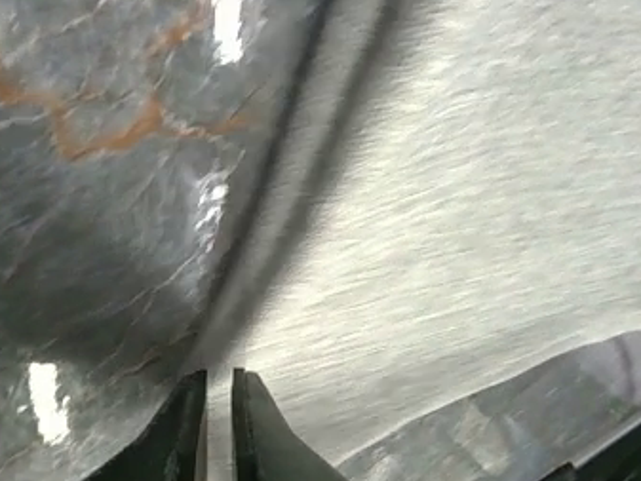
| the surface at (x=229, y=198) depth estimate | 12.7cm |
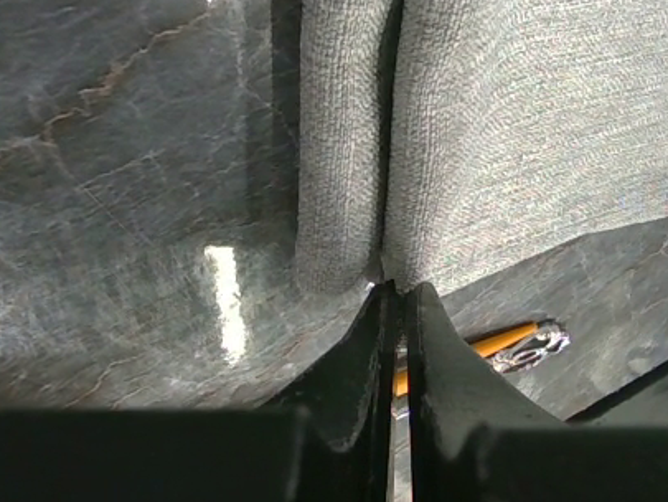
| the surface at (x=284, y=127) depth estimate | 11.7cm |
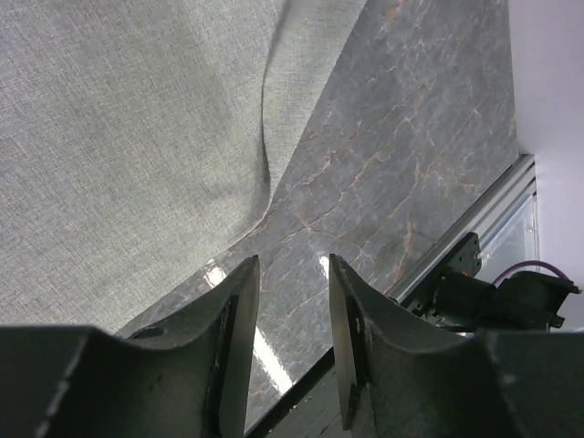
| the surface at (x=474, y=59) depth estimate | 43.9cm |
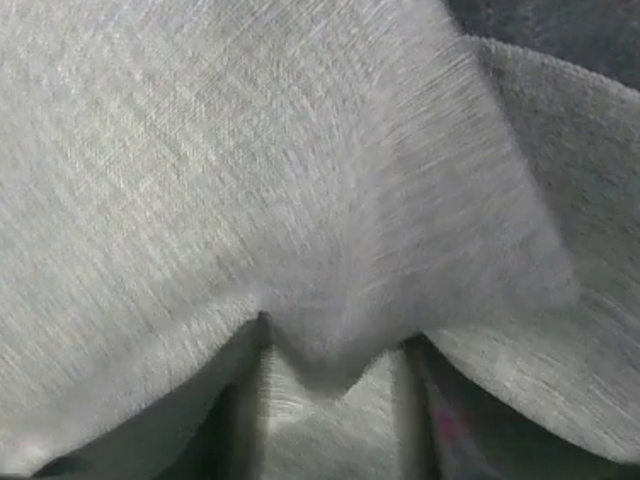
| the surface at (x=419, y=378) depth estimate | 13.8cm |
